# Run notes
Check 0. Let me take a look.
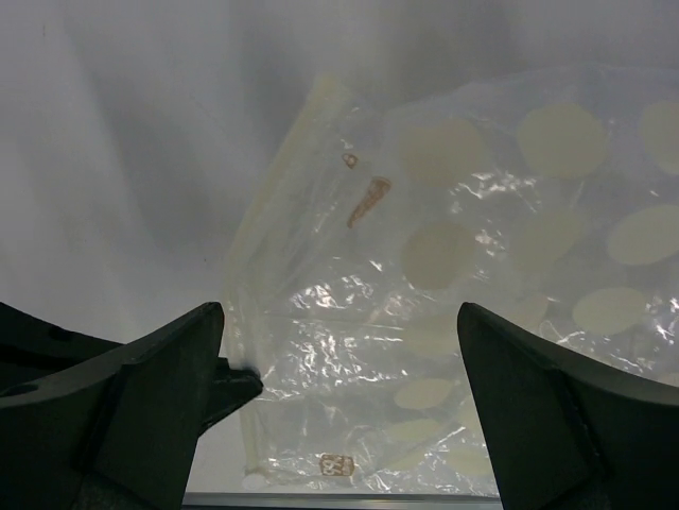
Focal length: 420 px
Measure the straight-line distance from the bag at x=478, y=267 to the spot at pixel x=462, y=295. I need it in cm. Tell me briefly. Close to 2.5 cm.
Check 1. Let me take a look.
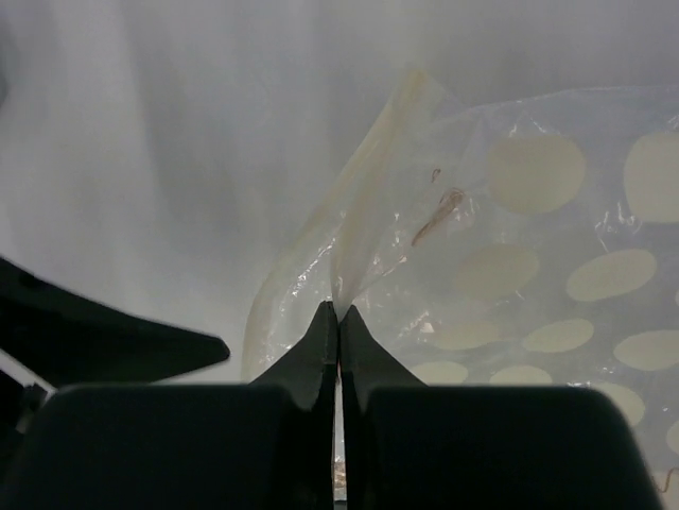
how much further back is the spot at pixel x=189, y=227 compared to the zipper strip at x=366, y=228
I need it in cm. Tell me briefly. About 5.3 cm further away.
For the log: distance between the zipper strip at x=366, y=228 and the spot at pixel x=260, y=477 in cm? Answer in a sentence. That's roughly 24.3 cm.
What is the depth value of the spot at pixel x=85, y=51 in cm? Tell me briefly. 31.3 cm or so.
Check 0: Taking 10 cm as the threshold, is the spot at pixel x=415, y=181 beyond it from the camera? yes
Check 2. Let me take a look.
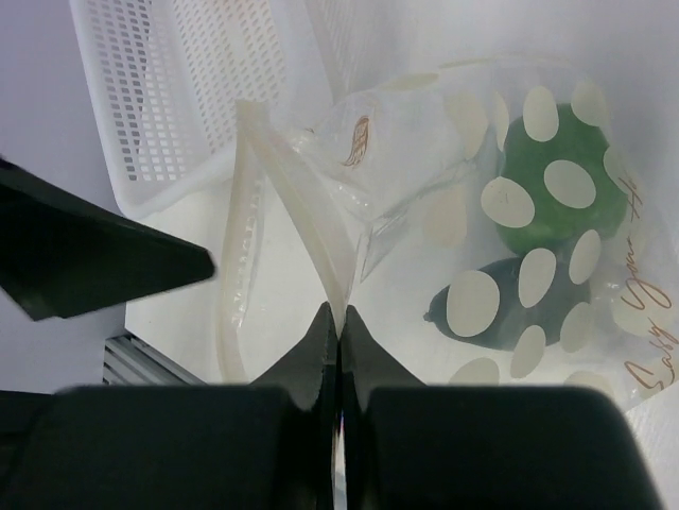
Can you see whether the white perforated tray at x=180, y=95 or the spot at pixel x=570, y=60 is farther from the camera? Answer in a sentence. The white perforated tray at x=180, y=95 is deeper.
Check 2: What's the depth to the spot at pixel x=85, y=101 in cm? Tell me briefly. 55.7 cm, roughly.
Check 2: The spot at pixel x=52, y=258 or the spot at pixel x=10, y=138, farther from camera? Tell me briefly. Probably the spot at pixel x=10, y=138.
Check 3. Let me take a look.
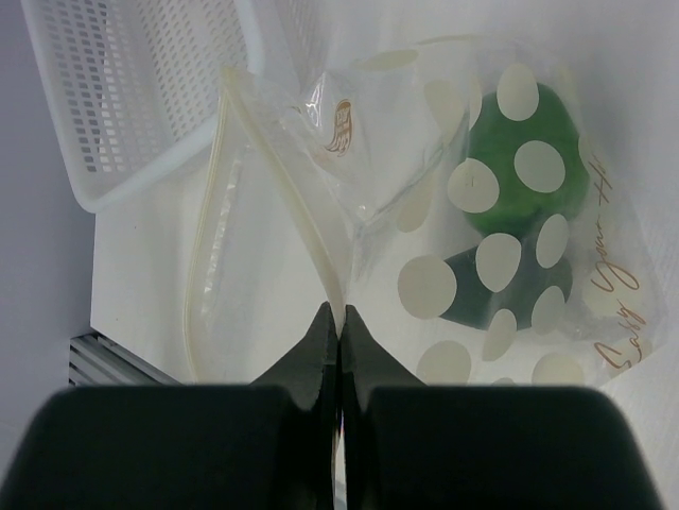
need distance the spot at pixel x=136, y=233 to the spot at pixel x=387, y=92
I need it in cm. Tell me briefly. Just about 38.8 cm.
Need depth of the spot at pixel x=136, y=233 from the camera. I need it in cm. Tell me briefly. Roughly 54.0 cm.
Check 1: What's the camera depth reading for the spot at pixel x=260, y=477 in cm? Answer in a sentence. It's roughly 3.1 cm from the lens.
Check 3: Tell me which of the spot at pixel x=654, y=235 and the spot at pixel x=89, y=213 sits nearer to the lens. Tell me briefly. Closer: the spot at pixel x=654, y=235
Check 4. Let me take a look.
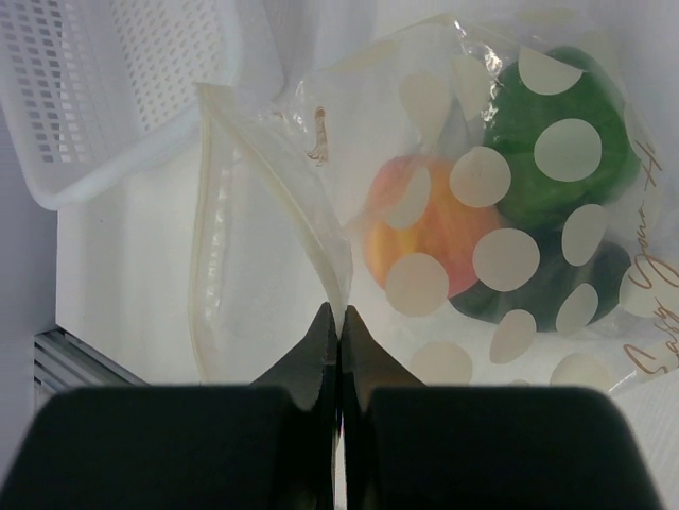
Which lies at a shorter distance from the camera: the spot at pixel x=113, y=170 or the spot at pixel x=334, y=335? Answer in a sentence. The spot at pixel x=334, y=335 is in front.
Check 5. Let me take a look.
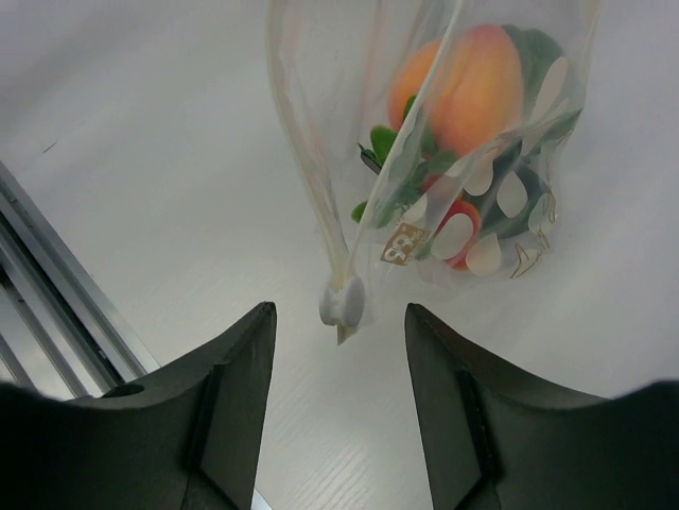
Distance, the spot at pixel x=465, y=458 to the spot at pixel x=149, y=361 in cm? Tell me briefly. Close to 29.8 cm.
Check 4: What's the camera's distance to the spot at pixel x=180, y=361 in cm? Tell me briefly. Close to 46.0 cm.
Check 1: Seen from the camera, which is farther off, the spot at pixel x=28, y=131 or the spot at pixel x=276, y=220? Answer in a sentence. My answer is the spot at pixel x=28, y=131.
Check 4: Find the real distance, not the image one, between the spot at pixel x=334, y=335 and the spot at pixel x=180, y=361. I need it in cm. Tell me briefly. Roughly 40.3 cm in a straight line.
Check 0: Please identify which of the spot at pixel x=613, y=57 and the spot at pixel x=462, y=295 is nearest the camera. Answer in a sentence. The spot at pixel x=613, y=57 is nearer the lens.
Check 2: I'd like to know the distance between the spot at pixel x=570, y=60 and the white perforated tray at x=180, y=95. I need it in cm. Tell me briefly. ~42.6 cm
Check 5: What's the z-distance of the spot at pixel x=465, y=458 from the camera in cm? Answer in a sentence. Its depth is about 7.9 cm.
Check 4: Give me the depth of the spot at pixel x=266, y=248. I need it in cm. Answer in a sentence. It's about 37.7 cm away.
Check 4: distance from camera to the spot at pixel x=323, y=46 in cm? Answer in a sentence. It's roughly 32.5 cm from the lens.
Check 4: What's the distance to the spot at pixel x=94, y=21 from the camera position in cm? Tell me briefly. Close to 43.4 cm.
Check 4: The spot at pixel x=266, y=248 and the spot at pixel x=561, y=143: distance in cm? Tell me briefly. About 25.2 cm, straight-line.
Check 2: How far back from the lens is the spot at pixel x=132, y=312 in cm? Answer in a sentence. Its depth is about 63.6 cm.
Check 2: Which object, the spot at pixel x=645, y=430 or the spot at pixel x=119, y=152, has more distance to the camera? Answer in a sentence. The spot at pixel x=119, y=152 is the more distant one.
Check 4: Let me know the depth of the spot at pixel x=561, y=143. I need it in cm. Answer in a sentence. The spot at pixel x=561, y=143 sits about 20.7 cm away.
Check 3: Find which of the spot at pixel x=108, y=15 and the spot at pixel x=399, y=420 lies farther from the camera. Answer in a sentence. The spot at pixel x=108, y=15 is farther.
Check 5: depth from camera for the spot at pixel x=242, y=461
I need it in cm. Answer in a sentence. The spot at pixel x=242, y=461 sits about 10.1 cm away.
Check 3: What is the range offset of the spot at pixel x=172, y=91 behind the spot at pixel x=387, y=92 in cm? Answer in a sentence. The spot at pixel x=172, y=91 sits 15.0 cm further back.
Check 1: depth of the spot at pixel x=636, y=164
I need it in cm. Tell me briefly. About 22.3 cm from the camera.
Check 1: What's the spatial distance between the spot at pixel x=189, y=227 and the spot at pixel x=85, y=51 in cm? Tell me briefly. Just about 15.4 cm.
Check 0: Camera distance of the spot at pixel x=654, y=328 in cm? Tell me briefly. 23.3 cm, roughly.
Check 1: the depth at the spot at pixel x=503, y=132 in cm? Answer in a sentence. That's 23.7 cm.
